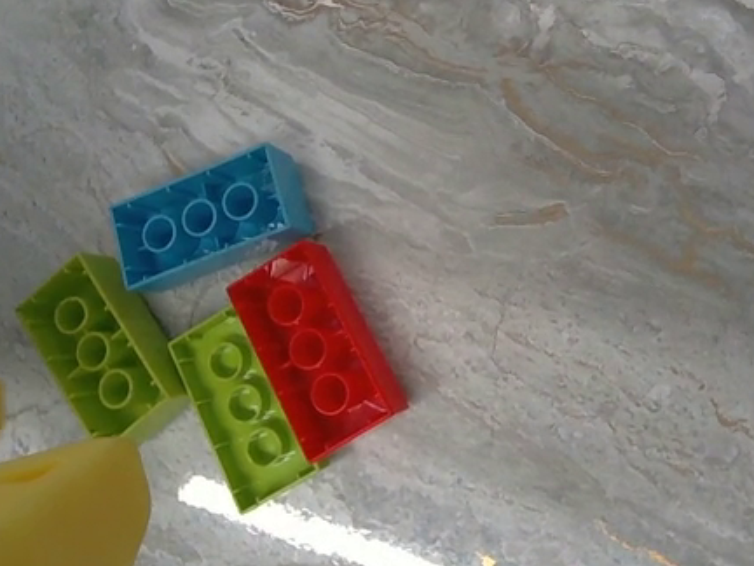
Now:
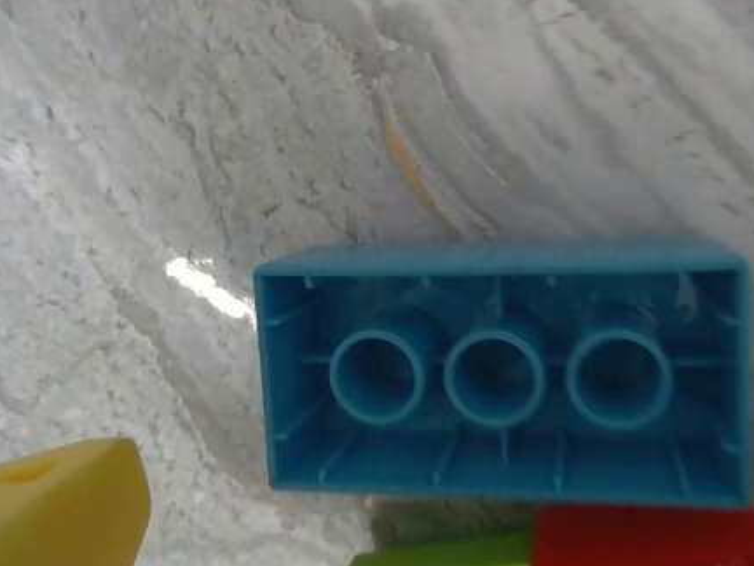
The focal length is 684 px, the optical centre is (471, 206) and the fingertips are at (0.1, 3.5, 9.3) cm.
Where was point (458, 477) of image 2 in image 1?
[192, 259]
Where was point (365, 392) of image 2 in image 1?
[156, 241]
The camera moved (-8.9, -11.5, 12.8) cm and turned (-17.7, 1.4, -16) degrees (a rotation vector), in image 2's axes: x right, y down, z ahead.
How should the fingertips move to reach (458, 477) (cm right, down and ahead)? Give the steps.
In image 1: (192, 259)
Lens distortion: small
Without the rotation = (192, 259) rotated by (17.7, -1.4, 16) degrees = (186, -40)
Disparity in y = -40 − 477 = -517 px
Pixels from centre = -40 − 206 = -246 px
Depth = (focal length × move down − pixels from centre × move ahead) ÷ disparity = (684 × (-11.5) − (-246) × 12.8) ÷ (-517) = (-7866 − (-3148.8)) ÷ (-517) = -4717.2 ÷ (-517) = 9.1 cm
Right of the camera = (x − centre x) × depth ÷ focal length = (458 − 471) × 9.1 ÷ 684 = -0.2 cm
Down from the camera = (y − centre y) × depth ÷ focal length = (477 − 206) × 9.1 ÷ 684 = 3.6 cm
Offset = (right, down, depth) − fingertips = (-0.2, 3.6, 9.1) − (0.1, 3.5, 9.3) = (-0.3, 0.1, -0.2) cm
If I closed now, would that point be between the fingertips? yes
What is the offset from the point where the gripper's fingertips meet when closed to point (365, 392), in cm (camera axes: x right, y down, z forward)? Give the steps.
In image 1: (156, 241)
Lens distortion: small
Without the rotation = (156, 241) rotated by (17.7, -1.4, 16) degrees = (151, -71)
Disparity in y = -71 − 392 = -463 px
Pixels from centre = -71 − 206 = -277 px
Depth = (focal length × move down − pixels from centre × move ahead) ÷ disparity = (684 × (-11.5) − (-277) × 12.8) ÷ (-463) = (-7866 − (-3545.6)) ÷ (-463) = -4320.4 ÷ (-463) = 9.3 cm
Right of the camera = (x − centre x) × depth ÷ focal length = (365 − 471) × 9.3 ÷ 684 = -1.4 cm
Down from the camera = (y − centre y) × depth ÷ focal length = (392 − 206) × 9.3 ÷ 684 = 2.5 cm
Offset = (right, down, depth) − fingertips = (-1.4, 2.5, 9.3) − (0.1, 3.5, 9.3) = (-1.5, -1.0, 0.0) cm
If I closed now, would that point be between the fingertips? yes
